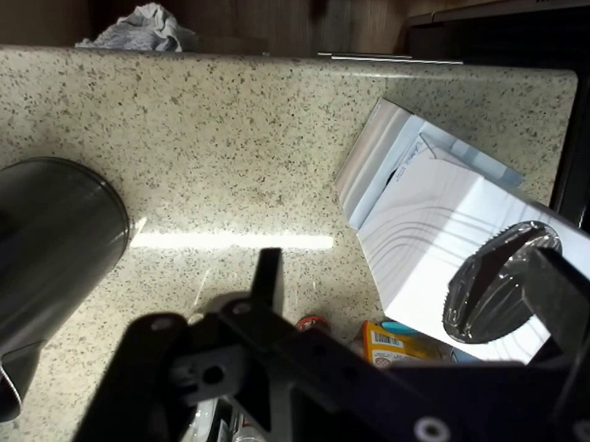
(1) Ranking the counter at x=223, y=140 and the spot at x=570, y=340 by distance from the camera, which comes out farther? Use a full sentence.
Solution: Of the counter at x=223, y=140 and the spot at x=570, y=340, the more remote from the camera is the counter at x=223, y=140.
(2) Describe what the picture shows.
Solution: A black gripper is above a speckled countertop with a dark cylindrical container on the left, light-colored boxes on the right, one with an oval opening, and a crumpled gray cloth beyond the counter's edge.
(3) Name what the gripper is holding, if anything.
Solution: Nothing appears to be held
(4) Is the spot at x=511, y=259 nearer to the camera than the spot at x=260, y=132, or the other way round? Use a full sentence.
Solution: Looking at the spot at x=260, y=132 and the spot at x=511, y=259, the camera sits closer to the spot at x=511, y=259.
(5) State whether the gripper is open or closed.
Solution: The gripper is open, with its fingers spread apart.
